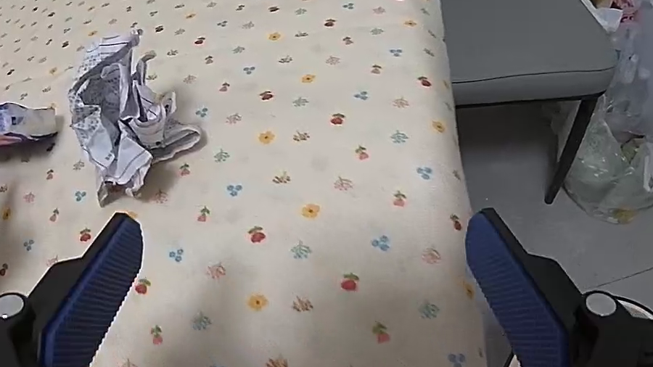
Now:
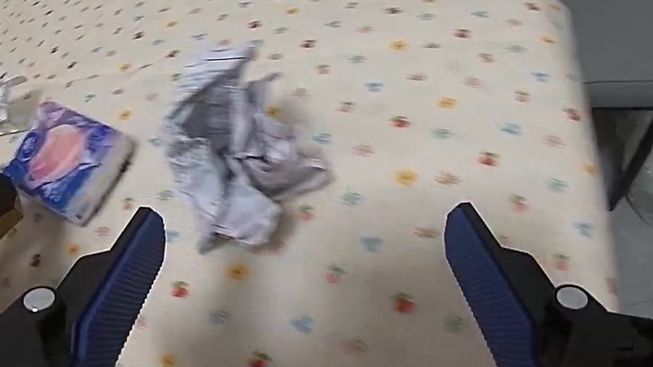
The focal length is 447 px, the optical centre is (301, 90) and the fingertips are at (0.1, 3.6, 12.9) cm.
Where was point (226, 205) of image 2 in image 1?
[115, 158]
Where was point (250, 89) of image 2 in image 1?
[135, 68]
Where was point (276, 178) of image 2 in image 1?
[153, 135]
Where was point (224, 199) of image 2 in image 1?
[113, 153]
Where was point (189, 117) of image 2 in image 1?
[85, 89]
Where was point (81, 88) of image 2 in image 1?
[17, 89]
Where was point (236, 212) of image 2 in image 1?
[122, 163]
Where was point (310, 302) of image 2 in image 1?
[185, 240]
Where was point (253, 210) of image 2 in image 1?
[134, 160]
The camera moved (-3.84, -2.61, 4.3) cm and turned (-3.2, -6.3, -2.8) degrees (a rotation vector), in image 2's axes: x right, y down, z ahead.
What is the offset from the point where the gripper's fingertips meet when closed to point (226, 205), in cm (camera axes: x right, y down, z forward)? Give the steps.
Match in image 1: (115, 158)
Lens distortion: large, but it mostly cancels out here
With the camera's turn undone = (115, 158) rotated by (3.2, 6.3, 2.8) degrees = (169, 123)
Shift in y = 123 - 205 = -82 px
Pixels from centre = 123 - 90 = 33 px
Depth = (focal length * move down - pixels from centre * move ahead) / shift = (447 * (-2.61) - 33 * 4.3) / (-82) = (-1166.67 - 141.9) / (-82) = -1308.57 / (-82) = 16.0 cm
Right of the camera: about -2.8 cm
Down from the camera: about 4.3 cm
From the fingertips = (right, down, depth) - fingertips = (-2.8, 4.3, 16.0) - (0.1, 3.6, 12.9) = (-2.9, 0.7, 3.1) cm
Would closing now pinch that exact spot? no
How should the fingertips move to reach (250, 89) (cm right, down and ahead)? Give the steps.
Match in image 1: (135, 68)
Lens distortion: too large to triangulate
Depth: about 16.7 cm
Right of the camera = (x - centre x) * depth / focal length = (250 - 301) * 16.7 / 447 = -1.9 cm
Down from the camera = (y - centre y) * depth / focal length = (89 - 90) * 16.7 / 447 = 0.0 cm
From the fingertips = (right, down, depth) - fingertips = (-1.9, 0.0, 16.7) - (0.1, 3.6, 12.9) = (-2.0, -3.6, 3.8) cm
Would closing now pinch that exact spot? no
